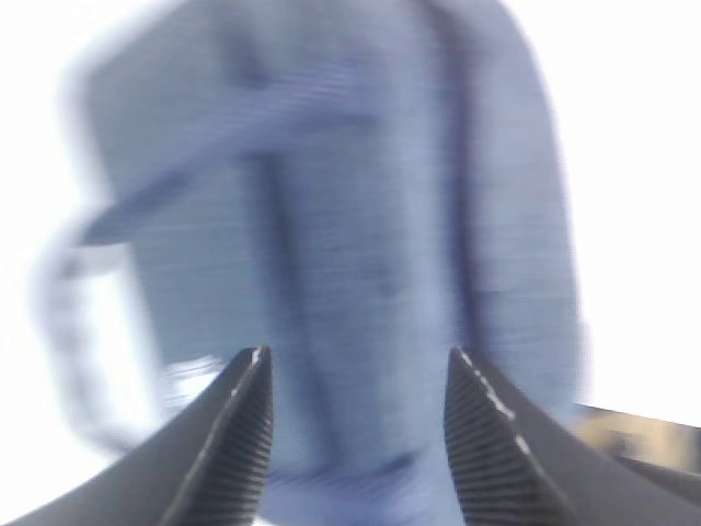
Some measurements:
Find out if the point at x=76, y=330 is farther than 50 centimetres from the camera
No
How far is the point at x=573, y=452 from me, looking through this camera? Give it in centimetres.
7.8
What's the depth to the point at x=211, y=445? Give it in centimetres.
7.9
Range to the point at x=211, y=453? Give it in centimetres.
7.7
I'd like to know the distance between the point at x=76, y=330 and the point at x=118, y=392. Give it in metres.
0.042
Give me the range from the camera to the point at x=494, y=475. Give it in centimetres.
8.7
